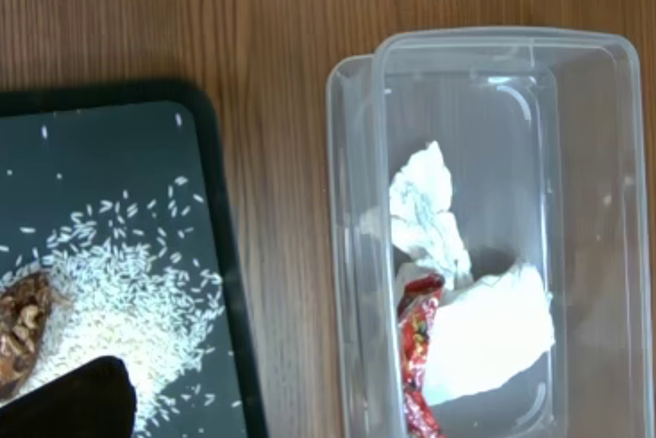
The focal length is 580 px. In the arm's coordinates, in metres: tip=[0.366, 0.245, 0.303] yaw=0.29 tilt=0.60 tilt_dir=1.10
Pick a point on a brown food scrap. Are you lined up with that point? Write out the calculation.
Brown food scrap: pixel (24, 303)
Spot straight below the gripper: (206, 221)
Error right in the image ~ -0.099 m
Error up in the image ~ -0.041 m
Image right, in the arm's axes = (cos(yaw), sin(yaw)) = (cos(0.29), sin(0.29)) = (0.958, 0.286)
Image up, in the arm's axes = (-sin(yaw), cos(yaw)) = (-0.286, 0.958)
Move = error right * image right + error up * image up = -0.099 * (0.958, 0.286) + (-0.041) * (-0.286, 0.958) = (-0.083, -0.068) m
Goal = tip + move = (0.366, 0.245) + (-0.083, -0.068) = (0.283, 0.177) m
Length of the move = sqrt((-0.083)**2 + (-0.068)**2) = 0.107 m
Lined up (within 0.02 m)? 0.107 >= 0.02, so no
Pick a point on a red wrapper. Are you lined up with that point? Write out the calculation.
Red wrapper: pixel (424, 290)
Spot straight below the gripper: (206, 221)
Error right in the image ~ 0.128 m
Error up in the image ~ -0.043 m
Image right, in the arm's axes = (cos(yaw), sin(yaw)) = (cos(0.29), sin(0.29)) = (0.958, 0.286)
Image up, in the arm's axes = (-sin(yaw), cos(yaw)) = (-0.286, 0.958)
Move = error right * image right + error up * image up = 0.128 * (0.958, 0.286) + (-0.043) * (-0.286, 0.958) = (0.135, -0.005) m
Goal = tip + move = (0.366, 0.245) + (0.135, -0.005) = (0.501, 0.240) m
Length of the move = sqrt(0.135**2 + (-0.005)**2) = 0.135 m
Lined up (within 0.02 m)? 0.135 >= 0.02, so no
